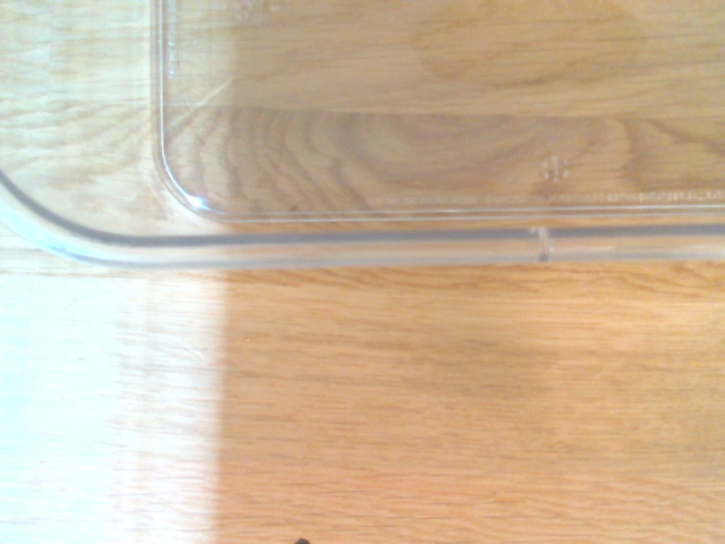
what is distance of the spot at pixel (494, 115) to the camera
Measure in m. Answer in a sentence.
I'd say 0.239 m.
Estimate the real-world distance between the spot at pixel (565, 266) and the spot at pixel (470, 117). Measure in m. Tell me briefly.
About 0.061 m, straight-line.
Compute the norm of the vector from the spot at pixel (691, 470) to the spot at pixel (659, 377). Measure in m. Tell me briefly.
About 0.032 m.
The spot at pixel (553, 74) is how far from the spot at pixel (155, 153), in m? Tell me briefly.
Roughly 0.140 m.
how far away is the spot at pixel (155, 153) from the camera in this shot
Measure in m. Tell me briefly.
0.240 m or so.
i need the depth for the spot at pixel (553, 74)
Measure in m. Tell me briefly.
0.239 m.
